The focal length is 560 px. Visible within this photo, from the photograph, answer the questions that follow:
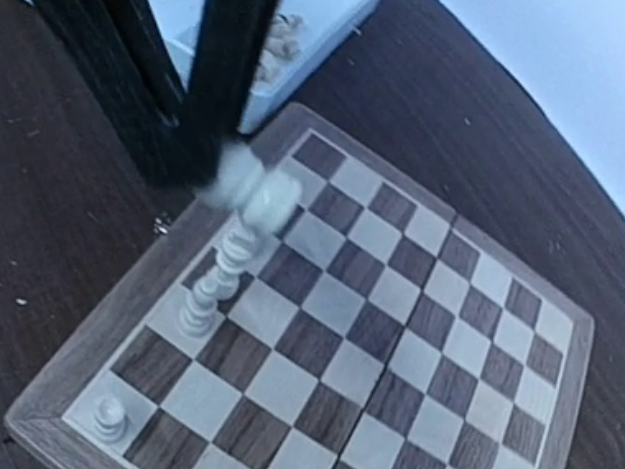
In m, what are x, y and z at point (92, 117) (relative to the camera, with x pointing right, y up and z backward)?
(-0.149, 0.080, -0.355)

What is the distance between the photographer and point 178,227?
12.08 inches

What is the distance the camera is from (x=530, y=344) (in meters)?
0.356

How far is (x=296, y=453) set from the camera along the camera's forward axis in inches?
10.29

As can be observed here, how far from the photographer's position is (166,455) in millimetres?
238

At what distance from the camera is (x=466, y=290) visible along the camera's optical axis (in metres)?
0.359

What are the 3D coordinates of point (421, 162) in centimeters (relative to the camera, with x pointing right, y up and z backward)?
(9.0, 5.9, -45.1)

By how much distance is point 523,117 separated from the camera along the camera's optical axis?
0.559 meters

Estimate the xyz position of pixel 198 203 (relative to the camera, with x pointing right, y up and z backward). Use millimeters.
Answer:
(-67, 18, -321)

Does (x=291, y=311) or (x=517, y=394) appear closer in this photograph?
(x=291, y=311)

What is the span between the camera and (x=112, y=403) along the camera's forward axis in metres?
0.239

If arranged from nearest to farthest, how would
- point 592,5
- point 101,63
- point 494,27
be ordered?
point 101,63
point 592,5
point 494,27

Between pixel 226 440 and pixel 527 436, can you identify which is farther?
pixel 527 436

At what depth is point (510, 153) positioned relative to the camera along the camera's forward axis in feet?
1.672

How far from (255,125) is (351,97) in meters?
0.111

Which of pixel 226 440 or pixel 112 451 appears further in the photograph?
pixel 226 440

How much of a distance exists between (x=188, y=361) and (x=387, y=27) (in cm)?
42.3

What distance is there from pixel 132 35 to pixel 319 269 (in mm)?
219

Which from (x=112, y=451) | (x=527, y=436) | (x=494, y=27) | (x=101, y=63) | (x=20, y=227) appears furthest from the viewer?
(x=494, y=27)

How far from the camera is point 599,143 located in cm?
56.5

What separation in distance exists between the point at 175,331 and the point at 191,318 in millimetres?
12

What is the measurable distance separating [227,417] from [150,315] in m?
0.064

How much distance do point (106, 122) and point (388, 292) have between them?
0.714 feet
